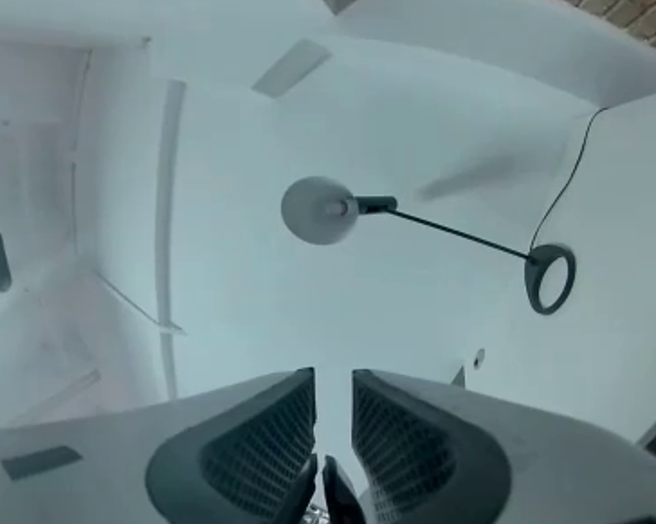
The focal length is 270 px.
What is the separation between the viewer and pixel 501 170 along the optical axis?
0.578 m

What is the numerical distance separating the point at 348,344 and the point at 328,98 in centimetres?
79.1

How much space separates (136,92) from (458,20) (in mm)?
1227

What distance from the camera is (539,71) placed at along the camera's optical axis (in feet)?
1.209

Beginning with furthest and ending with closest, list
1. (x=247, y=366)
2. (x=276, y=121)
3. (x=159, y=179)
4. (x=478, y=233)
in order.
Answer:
(x=247, y=366) > (x=159, y=179) > (x=276, y=121) > (x=478, y=233)

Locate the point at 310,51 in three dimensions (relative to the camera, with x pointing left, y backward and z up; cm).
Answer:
(4.9, -59.1, 54.8)

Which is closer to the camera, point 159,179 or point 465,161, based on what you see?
point 465,161

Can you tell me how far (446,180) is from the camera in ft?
2.112

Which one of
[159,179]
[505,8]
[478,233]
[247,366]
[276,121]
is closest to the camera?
[505,8]

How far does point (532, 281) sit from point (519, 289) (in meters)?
0.110

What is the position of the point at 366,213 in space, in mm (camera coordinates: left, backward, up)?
(-86, -588, 107)

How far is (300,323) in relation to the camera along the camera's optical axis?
987 mm

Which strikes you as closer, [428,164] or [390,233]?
[428,164]

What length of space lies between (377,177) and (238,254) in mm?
592

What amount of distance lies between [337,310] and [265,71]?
0.743m

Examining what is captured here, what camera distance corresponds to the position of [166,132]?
2.998 feet

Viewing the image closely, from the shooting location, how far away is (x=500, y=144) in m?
0.560

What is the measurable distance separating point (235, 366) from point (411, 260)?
0.981 metres

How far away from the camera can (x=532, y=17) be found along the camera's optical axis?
328mm

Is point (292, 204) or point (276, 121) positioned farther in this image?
point (276, 121)

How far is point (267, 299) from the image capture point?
1015 millimetres

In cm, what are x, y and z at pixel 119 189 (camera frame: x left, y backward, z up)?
(102.5, -112.6, 33.5)

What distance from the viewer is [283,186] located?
83.5cm
